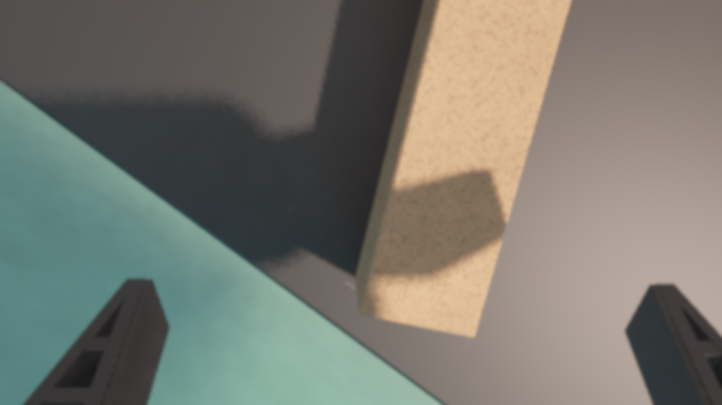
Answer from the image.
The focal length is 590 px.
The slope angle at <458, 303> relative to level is 0°.
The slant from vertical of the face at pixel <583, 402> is 90°.
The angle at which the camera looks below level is 78°.
